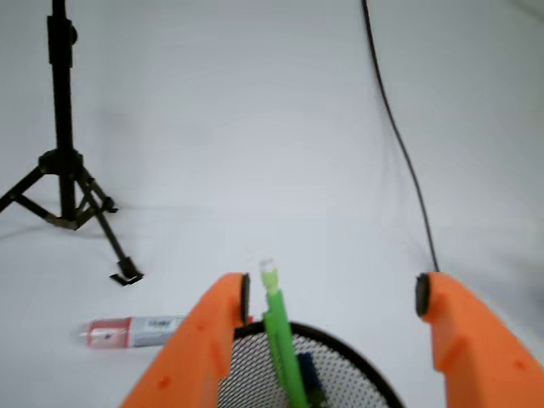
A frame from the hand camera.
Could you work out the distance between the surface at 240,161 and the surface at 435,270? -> They're about 34.7 centimeters apart.
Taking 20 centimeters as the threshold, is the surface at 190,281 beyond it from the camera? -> yes
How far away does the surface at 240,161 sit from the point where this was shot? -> Maybe 45.1 centimeters.
